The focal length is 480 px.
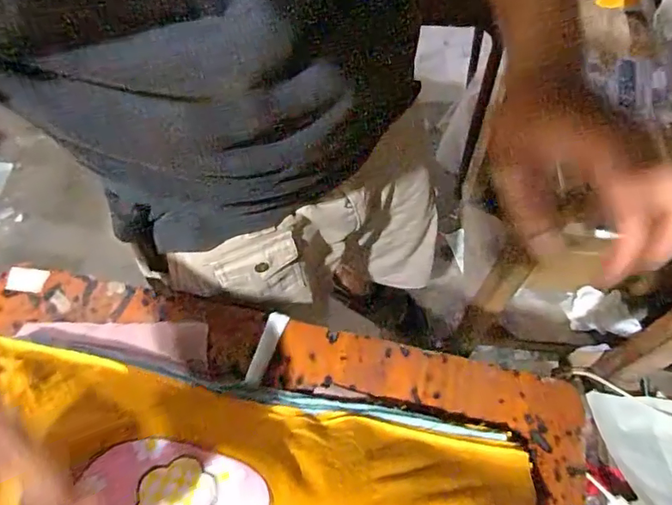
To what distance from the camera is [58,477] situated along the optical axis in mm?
230

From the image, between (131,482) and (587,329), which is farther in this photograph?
(587,329)

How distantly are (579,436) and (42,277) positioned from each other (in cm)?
55.8

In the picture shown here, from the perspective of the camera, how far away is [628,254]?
0.258m

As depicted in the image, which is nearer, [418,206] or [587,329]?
[418,206]

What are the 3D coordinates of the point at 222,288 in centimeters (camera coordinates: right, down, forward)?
(-11.8, 3.5, 51.7)

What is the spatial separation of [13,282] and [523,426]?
0.533 m

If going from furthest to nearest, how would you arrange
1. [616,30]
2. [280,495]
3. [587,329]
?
[587,329] > [616,30] > [280,495]

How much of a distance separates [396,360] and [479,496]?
0.163 meters

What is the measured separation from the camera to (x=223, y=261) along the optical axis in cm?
48.8

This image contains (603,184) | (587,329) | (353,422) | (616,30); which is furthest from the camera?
(587,329)

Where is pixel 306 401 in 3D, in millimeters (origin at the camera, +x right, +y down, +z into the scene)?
(-26, 130, 442)

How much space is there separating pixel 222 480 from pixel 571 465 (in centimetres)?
30.3

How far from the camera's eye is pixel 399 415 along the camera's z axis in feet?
1.404

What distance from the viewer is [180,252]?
0.476 metres

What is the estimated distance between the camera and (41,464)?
0.227 meters

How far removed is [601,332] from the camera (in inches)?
39.91

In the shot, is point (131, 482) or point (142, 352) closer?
point (131, 482)

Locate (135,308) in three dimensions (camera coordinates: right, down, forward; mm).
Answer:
(-208, 55, 517)

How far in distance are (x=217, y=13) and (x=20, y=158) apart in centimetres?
176.9

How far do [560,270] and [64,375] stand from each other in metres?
1.049

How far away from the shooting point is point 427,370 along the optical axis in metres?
0.477

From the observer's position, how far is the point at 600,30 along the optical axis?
2.283 ft
